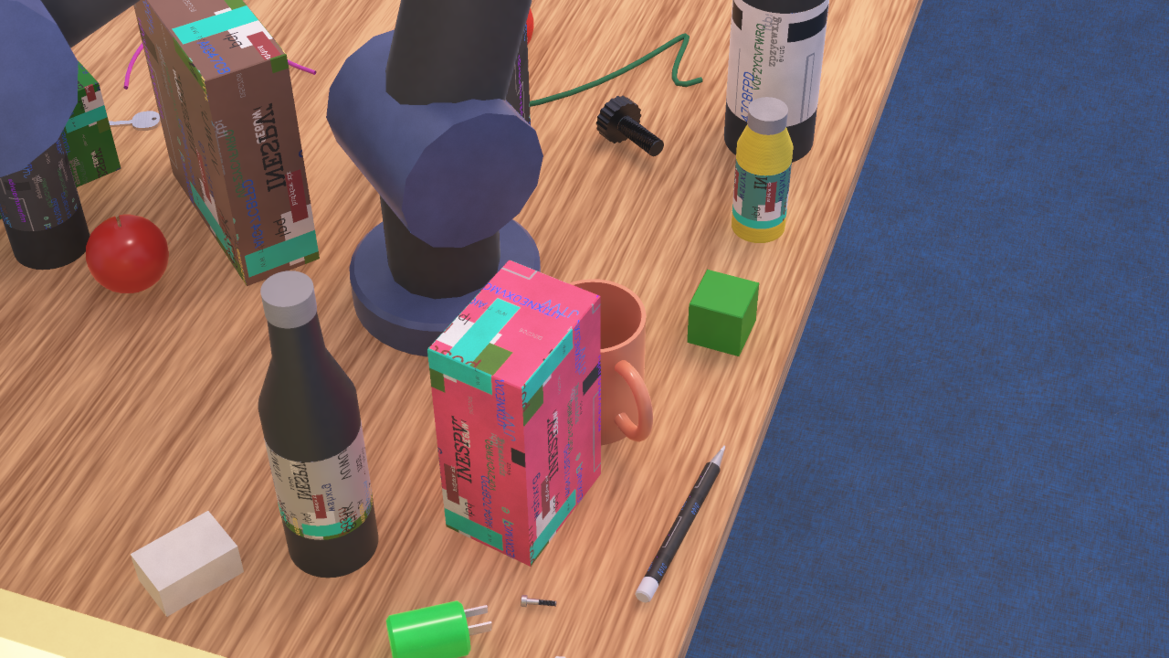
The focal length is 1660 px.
The distance separating the surface at x=1093, y=108 and the block seen at x=187, y=563 is roughly 213.2 cm.
Of the block seen at x=187, y=563 and the key seen at x=141, y=122, the more remote from the camera is the key.
The bottle seen at x=313, y=438 is at a depth of 99.2 cm.
The photo places the charger seen at x=434, y=631 at a depth of 101.7 cm.
Of the surface at x=1093, y=108 and the surface at x=415, y=638, the one farther from the camera is the surface at x=1093, y=108.
